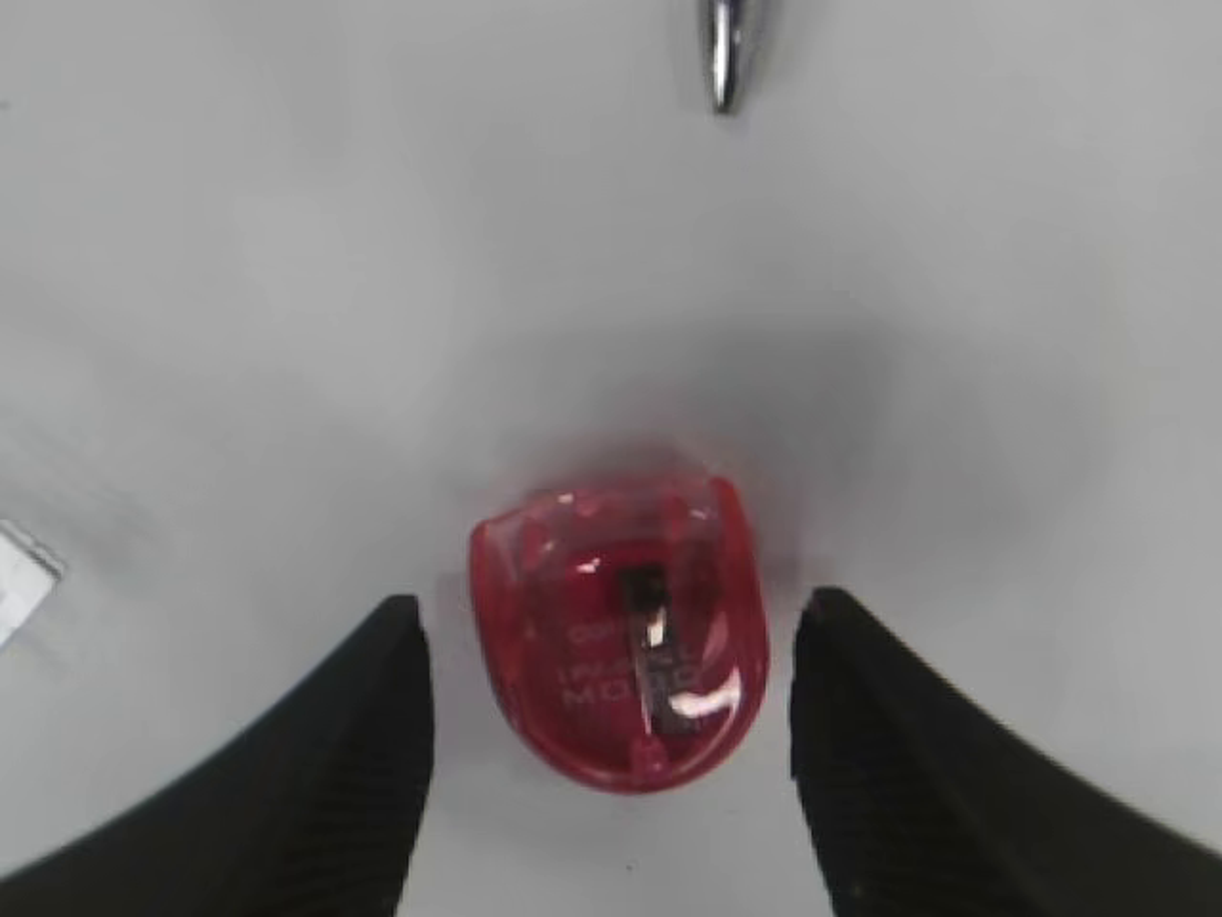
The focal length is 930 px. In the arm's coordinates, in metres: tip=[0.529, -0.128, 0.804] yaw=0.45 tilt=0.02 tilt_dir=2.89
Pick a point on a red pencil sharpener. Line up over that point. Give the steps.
Red pencil sharpener: at (619, 631)
Where the gripper would land: (606, 620)
Error right in the picture ≈ 0.001 m
Error up in the picture ≈ 0.000 m
Picture right, in the arm's axes = (cos(yaw), sin(yaw)) = (cos(0.45), sin(0.45)) = (0.900, 0.435)
Picture up, in the arm's axes = (-sin(yaw), cos(yaw)) = (-0.435, 0.900)
Move = error right × picture right + error up × picture up = 0.001 × (0.900, 0.435) + 0.000 × (-0.435, 0.900) = (0.001, 0.000) m
Target = tip + move = (0.529, -0.128) + (0.001, 0.000) = (0.530, -0.128) m
Length of the move = √(0.001² + 0.000²) = 0.001 m
Lined up to begin with (within 0.02 m)? 0.001 < 0.02, so yes
